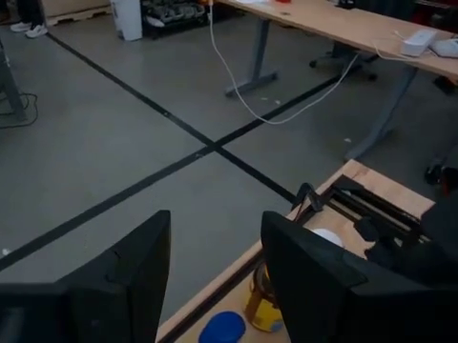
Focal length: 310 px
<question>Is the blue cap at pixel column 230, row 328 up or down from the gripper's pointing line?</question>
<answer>down</answer>
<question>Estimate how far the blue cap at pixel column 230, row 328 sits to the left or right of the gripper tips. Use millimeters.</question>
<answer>right: 37mm</answer>
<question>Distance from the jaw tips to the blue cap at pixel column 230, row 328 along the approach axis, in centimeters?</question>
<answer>approximately 21cm</answer>
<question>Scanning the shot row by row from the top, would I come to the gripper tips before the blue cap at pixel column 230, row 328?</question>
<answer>yes</answer>
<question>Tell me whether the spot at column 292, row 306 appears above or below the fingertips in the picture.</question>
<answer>below</answer>
